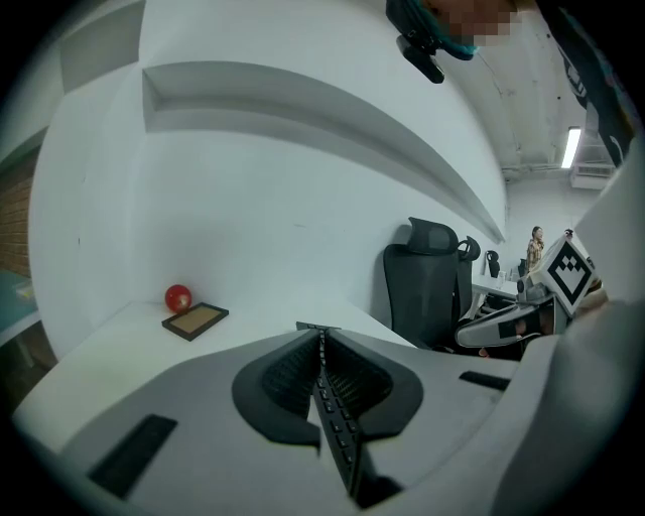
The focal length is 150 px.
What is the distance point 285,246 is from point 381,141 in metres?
0.654

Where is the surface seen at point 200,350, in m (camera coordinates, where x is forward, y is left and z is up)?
(0.246, 0.267, -0.205)

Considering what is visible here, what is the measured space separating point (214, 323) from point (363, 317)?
0.464 metres

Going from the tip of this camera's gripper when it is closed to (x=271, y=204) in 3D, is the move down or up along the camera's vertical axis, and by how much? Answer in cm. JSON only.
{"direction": "up", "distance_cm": 22.5}

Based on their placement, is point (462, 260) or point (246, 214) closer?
point (246, 214)

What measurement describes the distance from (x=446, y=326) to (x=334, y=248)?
0.829 m

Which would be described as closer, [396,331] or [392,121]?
[392,121]

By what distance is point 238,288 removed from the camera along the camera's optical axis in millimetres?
466

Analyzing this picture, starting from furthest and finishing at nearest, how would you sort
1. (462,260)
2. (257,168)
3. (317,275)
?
(462,260) > (317,275) > (257,168)

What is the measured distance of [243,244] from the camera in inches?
17.90

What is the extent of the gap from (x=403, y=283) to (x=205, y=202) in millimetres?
842

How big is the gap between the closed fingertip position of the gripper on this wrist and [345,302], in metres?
0.537

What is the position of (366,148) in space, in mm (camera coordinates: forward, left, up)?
(583, -193, 480)

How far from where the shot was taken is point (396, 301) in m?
0.646

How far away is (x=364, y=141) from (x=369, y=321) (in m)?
0.738

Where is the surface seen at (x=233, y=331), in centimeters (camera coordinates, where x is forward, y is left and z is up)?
(34.3, 23.5, -19.7)

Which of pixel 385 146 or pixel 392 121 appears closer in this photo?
pixel 392 121

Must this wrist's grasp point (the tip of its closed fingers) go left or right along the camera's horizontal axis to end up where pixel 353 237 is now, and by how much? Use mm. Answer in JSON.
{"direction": "right", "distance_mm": 117}

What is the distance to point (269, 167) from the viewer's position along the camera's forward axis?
44.9 cm

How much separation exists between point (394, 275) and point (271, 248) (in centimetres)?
53.5

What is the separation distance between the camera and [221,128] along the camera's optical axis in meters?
0.356

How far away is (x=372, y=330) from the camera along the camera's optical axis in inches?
16.47

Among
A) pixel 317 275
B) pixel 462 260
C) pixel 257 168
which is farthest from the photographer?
pixel 462 260

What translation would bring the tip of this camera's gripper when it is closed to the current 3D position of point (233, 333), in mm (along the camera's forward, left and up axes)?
(223, 238, -144)

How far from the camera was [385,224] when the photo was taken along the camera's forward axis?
685mm

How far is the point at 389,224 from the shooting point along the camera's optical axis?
696 mm

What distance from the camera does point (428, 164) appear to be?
696 mm
